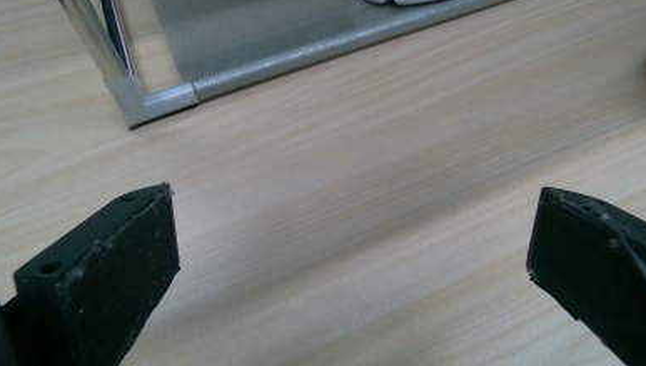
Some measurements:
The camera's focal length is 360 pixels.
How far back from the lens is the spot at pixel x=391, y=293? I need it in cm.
13.7
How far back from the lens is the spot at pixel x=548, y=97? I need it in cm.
18.9
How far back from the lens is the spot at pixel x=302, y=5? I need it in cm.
22.5
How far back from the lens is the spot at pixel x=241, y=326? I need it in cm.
13.1
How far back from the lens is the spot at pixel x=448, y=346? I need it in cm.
12.7
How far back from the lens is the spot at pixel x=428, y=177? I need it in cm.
16.3
